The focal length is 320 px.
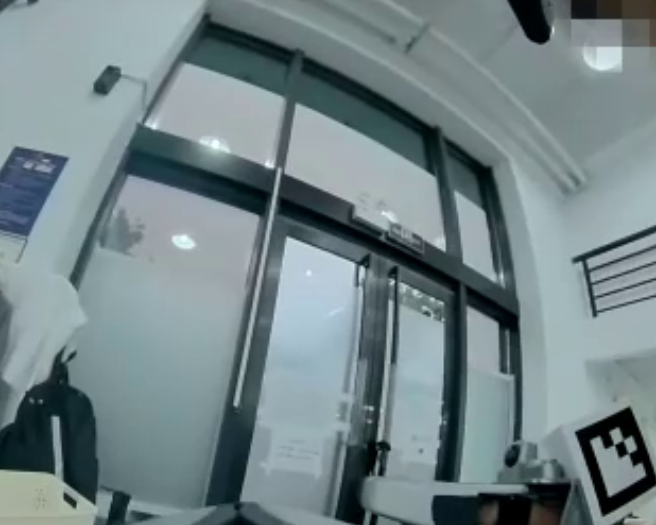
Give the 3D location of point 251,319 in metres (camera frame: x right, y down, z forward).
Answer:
(-0.384, 0.287, 1.600)

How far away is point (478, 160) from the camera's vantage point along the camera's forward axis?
13.509 ft

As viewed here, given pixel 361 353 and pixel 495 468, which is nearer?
pixel 361 353

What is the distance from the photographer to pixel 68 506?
1.312 feet

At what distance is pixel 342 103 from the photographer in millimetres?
3142

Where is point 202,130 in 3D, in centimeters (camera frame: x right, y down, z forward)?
(-79.9, -93.9, 210.9)

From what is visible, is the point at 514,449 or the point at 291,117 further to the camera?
the point at 291,117

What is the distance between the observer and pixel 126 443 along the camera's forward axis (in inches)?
43.25

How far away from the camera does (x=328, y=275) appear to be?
210.9cm

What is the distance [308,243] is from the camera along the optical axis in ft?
6.95

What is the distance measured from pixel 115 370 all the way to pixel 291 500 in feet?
3.78

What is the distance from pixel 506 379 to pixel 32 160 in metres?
3.76

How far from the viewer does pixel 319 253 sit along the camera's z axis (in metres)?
2.14

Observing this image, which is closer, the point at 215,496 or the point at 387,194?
the point at 215,496

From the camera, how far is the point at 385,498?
17.0 centimetres

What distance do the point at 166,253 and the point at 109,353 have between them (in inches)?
24.95

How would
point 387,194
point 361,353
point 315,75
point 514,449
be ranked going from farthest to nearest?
point 315,75
point 387,194
point 361,353
point 514,449

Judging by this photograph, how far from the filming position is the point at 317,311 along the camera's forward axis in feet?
6.39

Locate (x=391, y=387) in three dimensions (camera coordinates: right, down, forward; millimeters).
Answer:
(428, 763, 1965)

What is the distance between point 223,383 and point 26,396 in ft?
3.25

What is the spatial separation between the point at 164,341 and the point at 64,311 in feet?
2.06

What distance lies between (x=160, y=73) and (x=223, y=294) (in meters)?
1.53

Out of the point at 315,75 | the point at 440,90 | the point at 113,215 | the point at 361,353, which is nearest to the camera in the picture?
the point at 113,215
